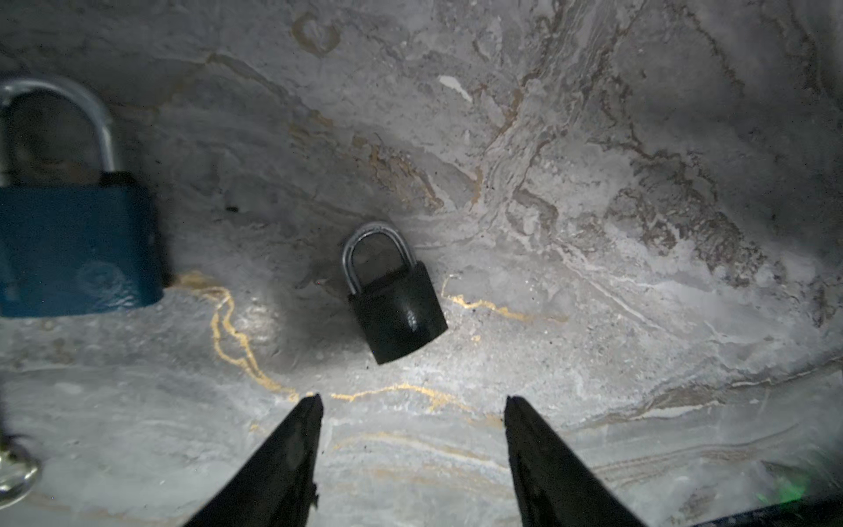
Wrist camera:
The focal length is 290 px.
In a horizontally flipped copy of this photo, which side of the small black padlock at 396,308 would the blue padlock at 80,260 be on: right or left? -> right
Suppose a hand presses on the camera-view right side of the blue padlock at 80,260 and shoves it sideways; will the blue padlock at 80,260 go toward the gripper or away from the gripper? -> away from the gripper
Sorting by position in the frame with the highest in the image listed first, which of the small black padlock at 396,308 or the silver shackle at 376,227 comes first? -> the silver shackle
